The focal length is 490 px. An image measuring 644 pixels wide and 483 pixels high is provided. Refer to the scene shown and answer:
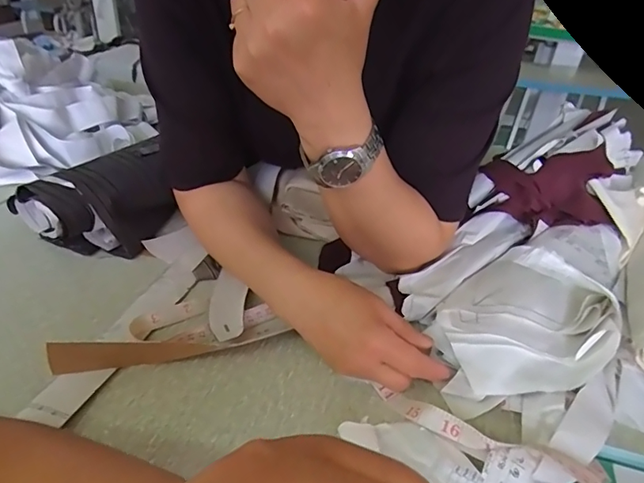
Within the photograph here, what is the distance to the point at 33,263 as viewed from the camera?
0.524 meters

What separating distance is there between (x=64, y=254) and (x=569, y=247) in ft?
1.767

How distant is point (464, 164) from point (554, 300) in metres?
0.155

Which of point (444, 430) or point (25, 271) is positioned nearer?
point (444, 430)

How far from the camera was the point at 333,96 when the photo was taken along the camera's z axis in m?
0.342

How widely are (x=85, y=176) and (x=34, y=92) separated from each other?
0.285 m

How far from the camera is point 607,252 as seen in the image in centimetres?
52.0

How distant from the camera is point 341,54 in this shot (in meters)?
0.321

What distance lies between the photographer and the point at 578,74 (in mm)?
2108

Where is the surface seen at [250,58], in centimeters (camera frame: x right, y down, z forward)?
(-4.5, -11.5, 30.8)

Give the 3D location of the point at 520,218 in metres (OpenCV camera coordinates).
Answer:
(0.218, -0.026, 0.538)

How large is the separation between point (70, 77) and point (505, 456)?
781 mm

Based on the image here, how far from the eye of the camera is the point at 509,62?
0.444m

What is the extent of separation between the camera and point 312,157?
1.262 feet

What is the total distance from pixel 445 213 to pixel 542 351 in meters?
0.154

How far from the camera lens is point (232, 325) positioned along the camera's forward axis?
44.5 cm

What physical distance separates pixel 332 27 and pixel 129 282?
0.340 meters

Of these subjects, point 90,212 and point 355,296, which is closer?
point 355,296

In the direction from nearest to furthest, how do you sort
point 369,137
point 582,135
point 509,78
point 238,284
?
1. point 369,137
2. point 509,78
3. point 238,284
4. point 582,135

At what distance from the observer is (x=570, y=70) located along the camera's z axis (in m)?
2.108

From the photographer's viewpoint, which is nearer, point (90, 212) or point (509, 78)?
point (509, 78)

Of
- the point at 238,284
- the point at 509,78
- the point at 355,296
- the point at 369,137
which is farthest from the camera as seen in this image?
the point at 238,284

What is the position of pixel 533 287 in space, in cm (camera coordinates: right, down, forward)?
(20.4, 4.4, 47.4)
